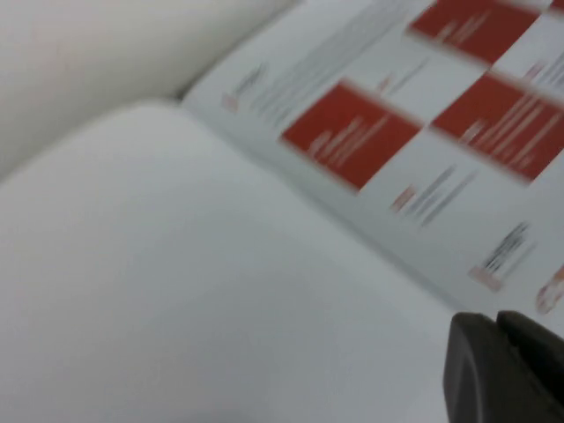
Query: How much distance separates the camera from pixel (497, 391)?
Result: 7.9 cm
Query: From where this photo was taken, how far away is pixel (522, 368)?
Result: 8.6 cm
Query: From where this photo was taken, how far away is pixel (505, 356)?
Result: 9.0 cm
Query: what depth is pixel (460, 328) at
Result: 10.5 cm
